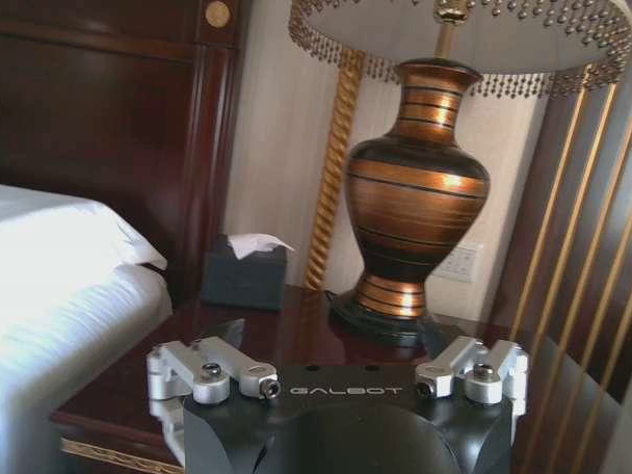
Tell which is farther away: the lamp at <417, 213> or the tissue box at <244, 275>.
That's the tissue box.

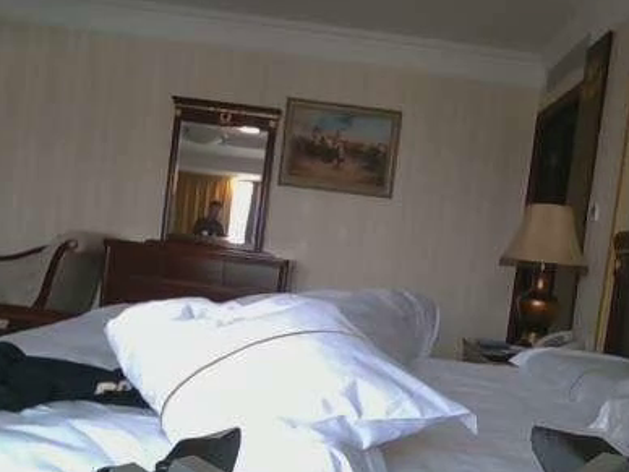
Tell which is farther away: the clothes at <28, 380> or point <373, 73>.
That's point <373, 73>.

